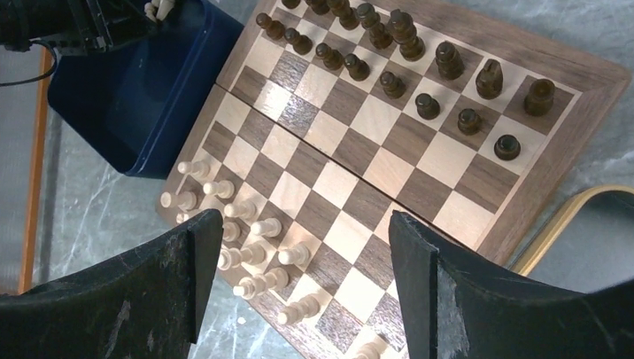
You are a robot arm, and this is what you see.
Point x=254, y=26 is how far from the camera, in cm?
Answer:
35.2
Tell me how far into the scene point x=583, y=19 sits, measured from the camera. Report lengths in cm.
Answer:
25.9
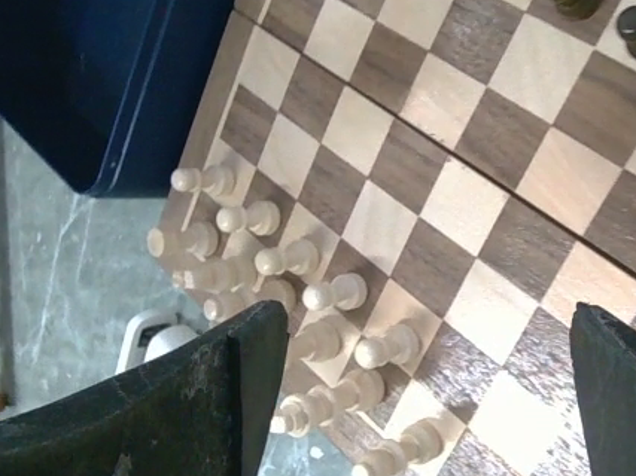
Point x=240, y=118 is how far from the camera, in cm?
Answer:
32.7
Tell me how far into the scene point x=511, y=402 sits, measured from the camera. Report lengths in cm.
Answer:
23.5
